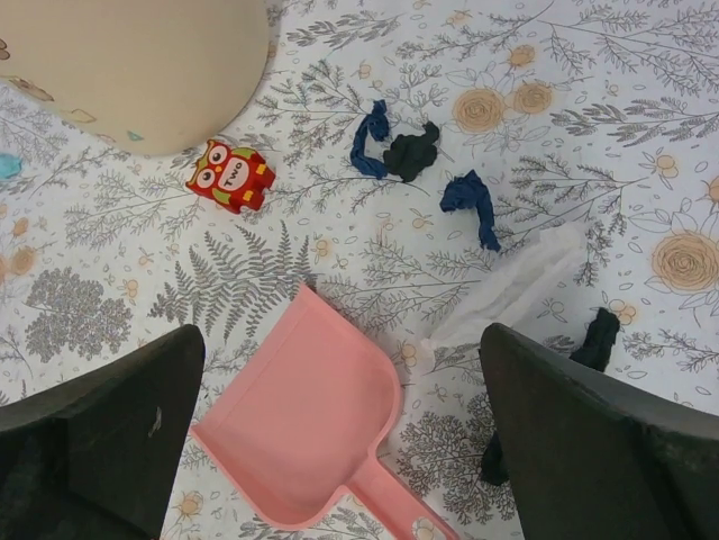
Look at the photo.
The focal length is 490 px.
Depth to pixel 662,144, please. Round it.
34 cm.
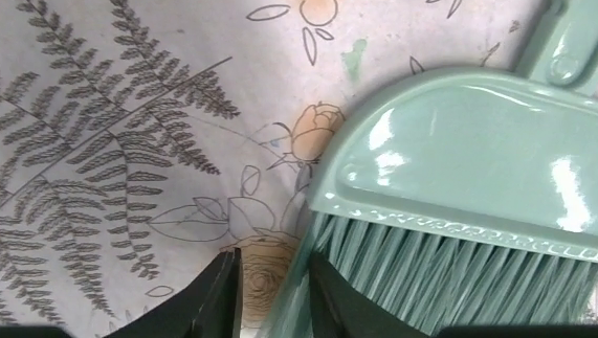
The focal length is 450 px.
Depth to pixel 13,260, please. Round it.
14 cm.
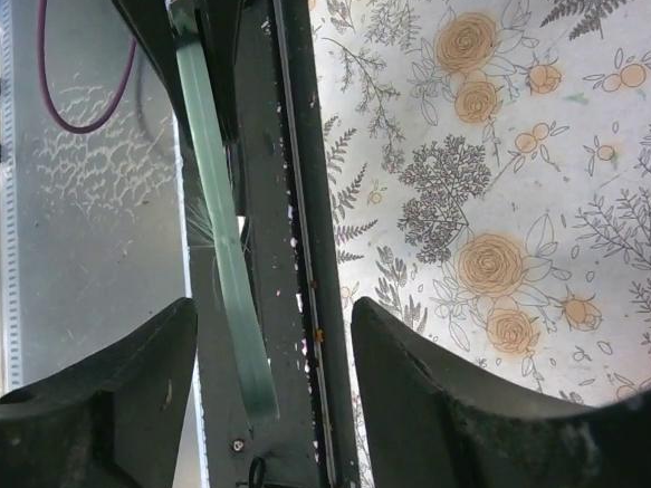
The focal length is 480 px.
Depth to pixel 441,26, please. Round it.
34 cm.
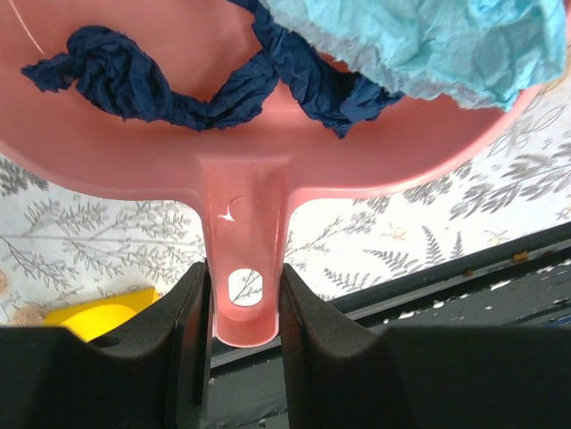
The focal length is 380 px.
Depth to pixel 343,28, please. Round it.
8 cm.
